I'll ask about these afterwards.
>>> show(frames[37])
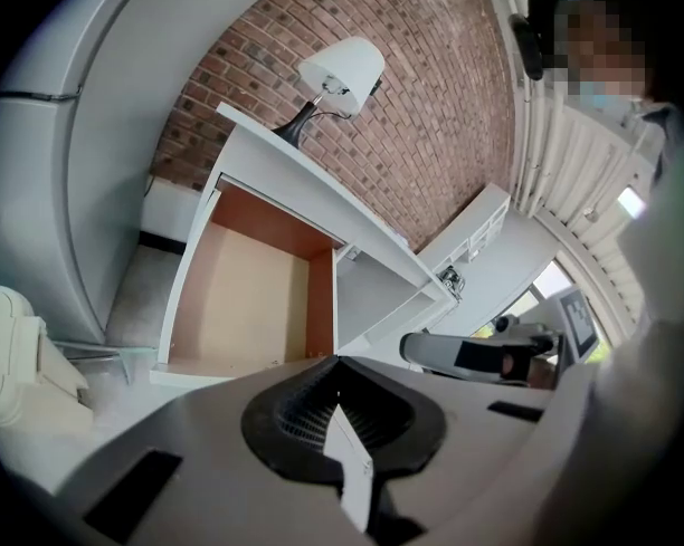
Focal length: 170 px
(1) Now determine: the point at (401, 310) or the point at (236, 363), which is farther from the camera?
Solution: the point at (401, 310)
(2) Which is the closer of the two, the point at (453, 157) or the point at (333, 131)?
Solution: the point at (333, 131)
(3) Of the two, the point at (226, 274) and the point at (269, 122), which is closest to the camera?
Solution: the point at (226, 274)
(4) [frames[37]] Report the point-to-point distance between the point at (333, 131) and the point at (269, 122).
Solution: 293 millimetres
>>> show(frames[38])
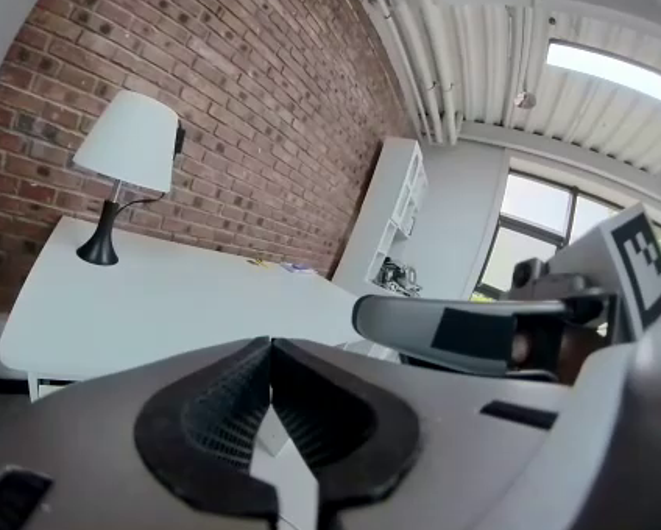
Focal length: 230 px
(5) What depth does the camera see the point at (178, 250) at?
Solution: 692 millimetres
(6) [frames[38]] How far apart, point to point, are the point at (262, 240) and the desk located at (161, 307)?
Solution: 862 millimetres
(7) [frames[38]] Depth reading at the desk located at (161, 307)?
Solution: 374 millimetres
